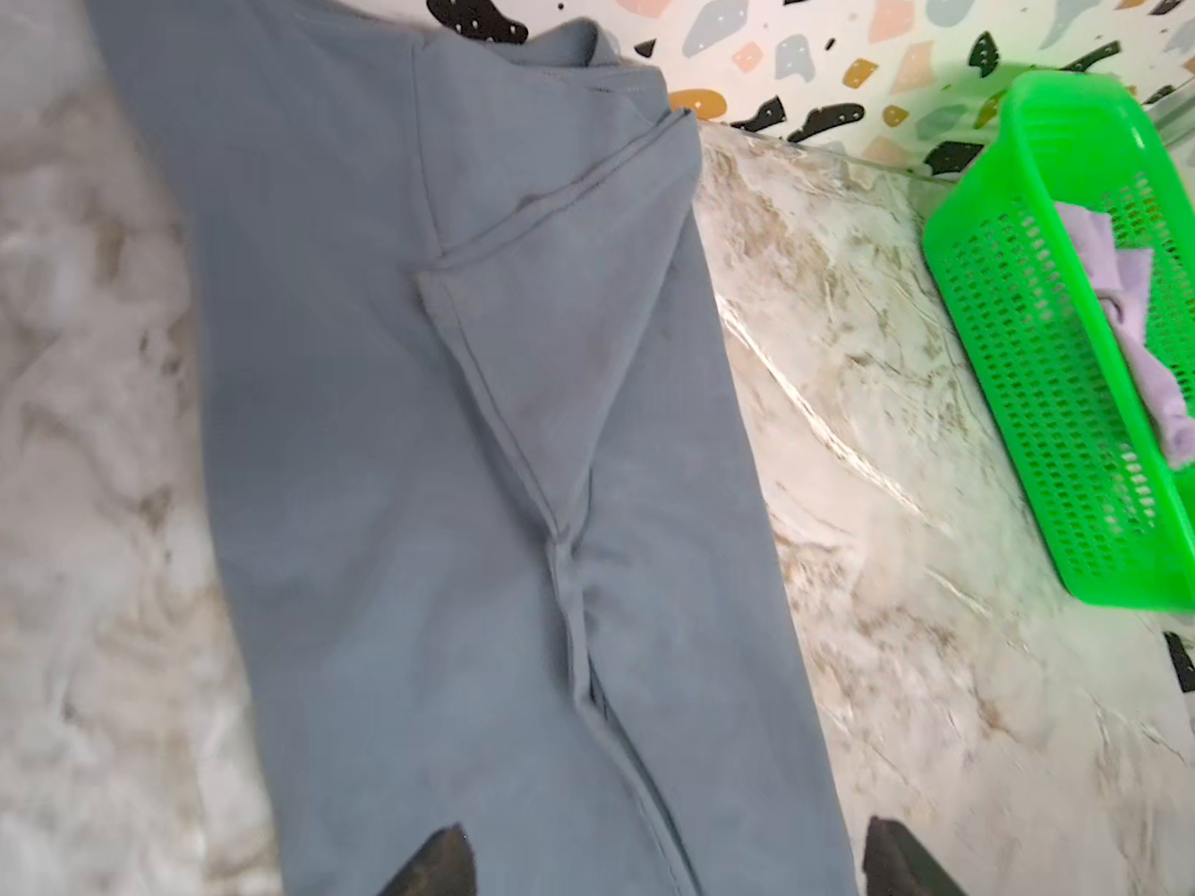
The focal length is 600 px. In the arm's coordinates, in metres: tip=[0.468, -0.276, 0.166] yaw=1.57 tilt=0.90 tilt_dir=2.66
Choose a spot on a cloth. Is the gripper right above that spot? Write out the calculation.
Cloth: pixel (494, 531)
Where the gripper would land: (457, 779)
Offset right in the picture ≈ 0.006 m
Offset up in the picture ≈ 0.087 m
Picture right, in the arm's axes = (cos(yaw), sin(yaw)) = (cos(1.57), sin(1.57)) = (0.001, 1.000)
Picture up, in the arm's axes = (-sin(yaw), cos(yaw)) = (-1.000, 0.001)
Move = offset right × picture right + offset up × picture up = 0.006 × (0.001, 1.000) + 0.087 × (-1.000, 0.001) = (-0.087, 0.006) m
Goal = tip + move = (0.468, -0.276) + (-0.087, 0.006) = (0.381, -0.270) m
Length of the move = √((-0.087)² + 0.006²) = 0.087 m
Lined up (within 0.02 m)? 0.087 ≥ 0.02, so no
